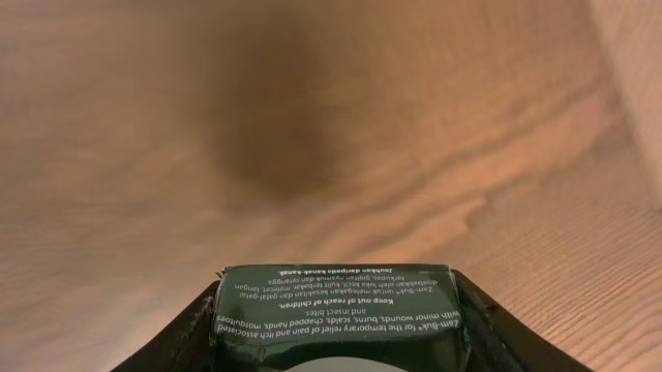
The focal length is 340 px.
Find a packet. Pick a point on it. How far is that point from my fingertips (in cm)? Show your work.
Where the fingertips would meet: at (327, 307), depth ~ 9.5 cm
Packet: at (364, 318), depth ~ 6.7 cm
Forward = object depth - fingertip depth = 6.7 - 9.5 = -2.8 cm
Right of the fingertips ~ 0.8 cm
Down from the fingertips ~ -0.8 cm
Distance = sqrt(forward**2 + right**2 + down**2) = sqrt((-2.8)**2 + 0.8**2 + (-0.8)**2) = 3.0 cm
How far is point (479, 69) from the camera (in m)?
0.218
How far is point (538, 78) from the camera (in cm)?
23.1
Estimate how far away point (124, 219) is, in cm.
16.3
